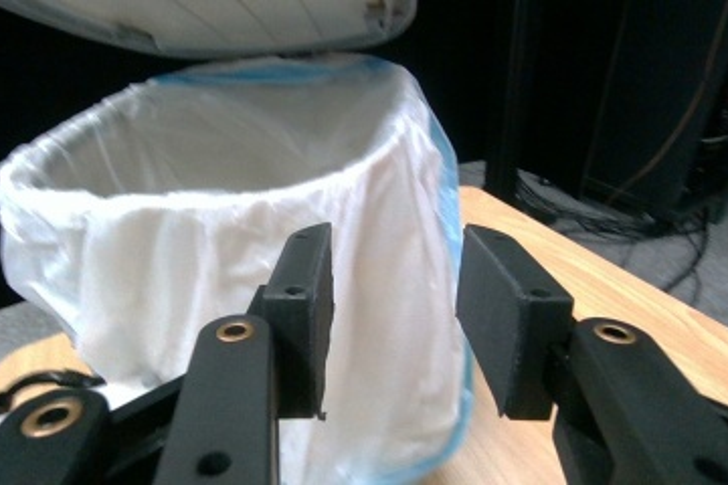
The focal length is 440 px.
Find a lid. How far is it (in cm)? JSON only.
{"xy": [201, 29], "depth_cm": 26.7}
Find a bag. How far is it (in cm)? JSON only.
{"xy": [197, 144], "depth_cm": 29.6}
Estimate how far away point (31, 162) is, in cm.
19.8
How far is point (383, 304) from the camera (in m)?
0.20
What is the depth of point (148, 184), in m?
0.28
